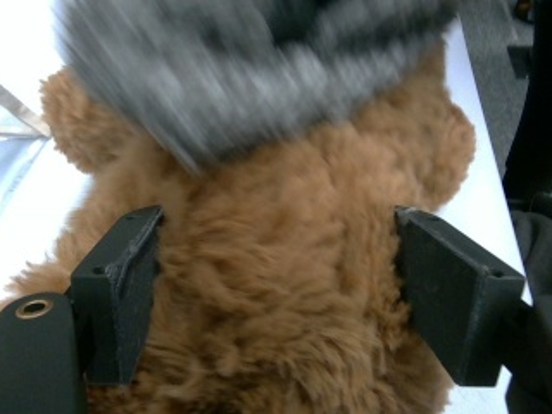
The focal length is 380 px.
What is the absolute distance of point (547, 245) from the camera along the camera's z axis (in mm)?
318

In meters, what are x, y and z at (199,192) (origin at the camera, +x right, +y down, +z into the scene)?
(-0.020, -0.004, 0.096)

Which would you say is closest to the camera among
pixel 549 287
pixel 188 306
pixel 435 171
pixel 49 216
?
pixel 188 306

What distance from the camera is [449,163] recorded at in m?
0.128

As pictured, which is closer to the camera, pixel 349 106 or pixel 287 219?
pixel 287 219

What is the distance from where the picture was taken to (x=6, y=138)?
258 millimetres

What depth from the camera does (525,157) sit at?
43.6 cm

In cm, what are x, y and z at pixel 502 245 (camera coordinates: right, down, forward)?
(11.8, 2.0, 20.6)

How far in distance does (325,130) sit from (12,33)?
0.366 meters

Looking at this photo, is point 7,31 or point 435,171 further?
point 7,31

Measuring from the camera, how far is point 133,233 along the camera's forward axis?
0.262ft

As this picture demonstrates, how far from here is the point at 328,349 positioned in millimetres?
83

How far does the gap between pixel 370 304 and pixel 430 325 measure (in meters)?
0.013

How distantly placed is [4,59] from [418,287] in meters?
0.383

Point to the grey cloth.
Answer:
[249, 69]

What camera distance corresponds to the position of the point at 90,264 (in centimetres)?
6.7

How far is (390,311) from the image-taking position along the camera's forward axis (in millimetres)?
91

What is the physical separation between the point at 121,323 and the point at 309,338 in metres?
0.040
